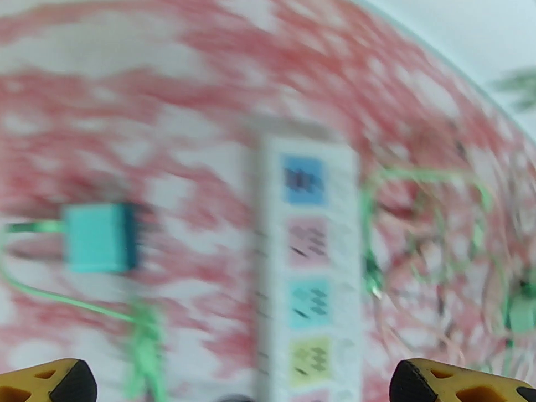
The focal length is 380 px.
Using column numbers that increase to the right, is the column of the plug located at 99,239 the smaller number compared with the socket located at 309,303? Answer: yes
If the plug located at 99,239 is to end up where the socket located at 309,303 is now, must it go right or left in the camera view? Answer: right
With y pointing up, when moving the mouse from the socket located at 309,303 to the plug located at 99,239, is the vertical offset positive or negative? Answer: positive
